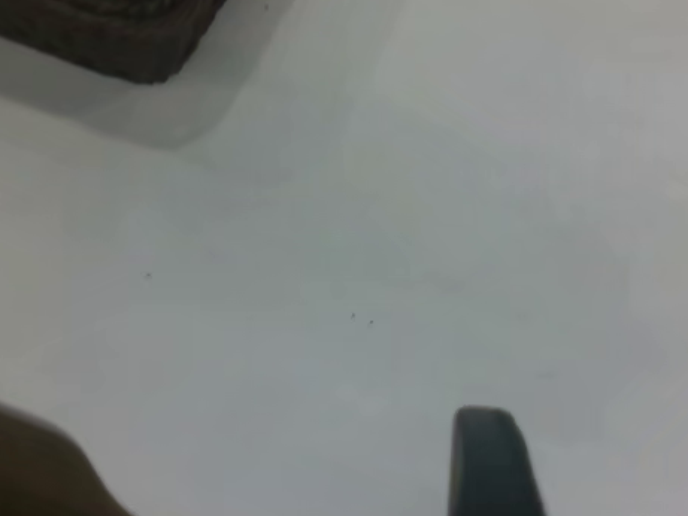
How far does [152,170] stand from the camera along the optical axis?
483 millimetres

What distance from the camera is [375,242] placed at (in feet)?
1.553

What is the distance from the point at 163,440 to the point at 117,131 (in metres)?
0.175

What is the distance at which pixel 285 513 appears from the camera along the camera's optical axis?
0.408 m

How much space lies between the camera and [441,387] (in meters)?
0.440

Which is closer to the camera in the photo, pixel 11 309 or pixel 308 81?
pixel 11 309

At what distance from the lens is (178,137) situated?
494 mm

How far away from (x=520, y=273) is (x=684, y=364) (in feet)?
0.292

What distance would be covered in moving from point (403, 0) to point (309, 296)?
20.4cm

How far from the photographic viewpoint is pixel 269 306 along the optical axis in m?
0.453

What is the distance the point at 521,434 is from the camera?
1.419 ft

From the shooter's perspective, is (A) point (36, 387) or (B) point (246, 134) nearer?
(A) point (36, 387)

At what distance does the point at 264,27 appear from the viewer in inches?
20.95

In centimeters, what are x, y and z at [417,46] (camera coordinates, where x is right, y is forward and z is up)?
(4.3, 53.3, 12.4)

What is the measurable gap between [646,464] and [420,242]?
0.496ft

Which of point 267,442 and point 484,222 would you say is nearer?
point 267,442

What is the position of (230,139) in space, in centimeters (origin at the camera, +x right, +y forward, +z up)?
(-6.2, 49.6, 6.5)

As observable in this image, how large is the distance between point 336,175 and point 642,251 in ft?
0.540

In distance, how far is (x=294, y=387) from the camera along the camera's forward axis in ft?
1.426

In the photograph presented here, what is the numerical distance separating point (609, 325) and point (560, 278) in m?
0.034

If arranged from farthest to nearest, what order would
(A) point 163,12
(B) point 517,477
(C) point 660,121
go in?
(C) point 660,121 > (A) point 163,12 > (B) point 517,477

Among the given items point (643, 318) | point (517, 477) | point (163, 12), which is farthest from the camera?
point (643, 318)

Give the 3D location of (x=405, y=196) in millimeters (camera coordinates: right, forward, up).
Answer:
(33, 487, 33)
